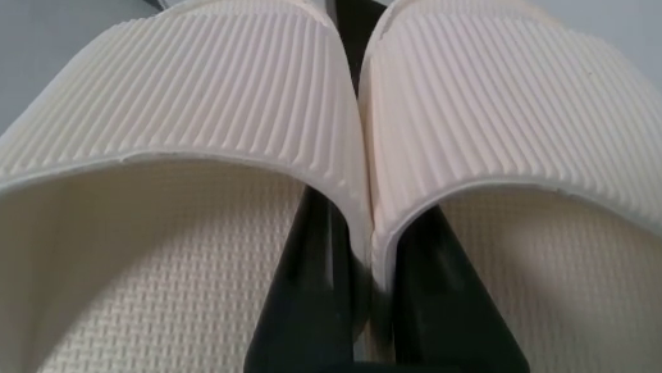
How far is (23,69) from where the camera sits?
1.415 metres

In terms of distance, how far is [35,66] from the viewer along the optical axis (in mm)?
1414

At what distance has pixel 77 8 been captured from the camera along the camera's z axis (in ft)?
4.789

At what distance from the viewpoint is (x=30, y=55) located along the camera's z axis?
143.0cm

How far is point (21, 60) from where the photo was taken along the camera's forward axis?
56.16 inches

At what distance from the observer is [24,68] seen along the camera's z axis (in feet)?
4.644

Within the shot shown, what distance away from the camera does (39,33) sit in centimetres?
145.6
